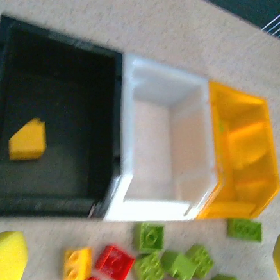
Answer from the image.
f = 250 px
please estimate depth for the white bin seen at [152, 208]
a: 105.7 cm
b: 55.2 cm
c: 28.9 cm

c

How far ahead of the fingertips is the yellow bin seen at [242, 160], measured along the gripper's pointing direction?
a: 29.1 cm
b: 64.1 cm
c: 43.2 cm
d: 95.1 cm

a

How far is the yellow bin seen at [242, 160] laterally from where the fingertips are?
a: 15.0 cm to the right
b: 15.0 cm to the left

a

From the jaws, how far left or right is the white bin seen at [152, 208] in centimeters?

0.4 cm to the right

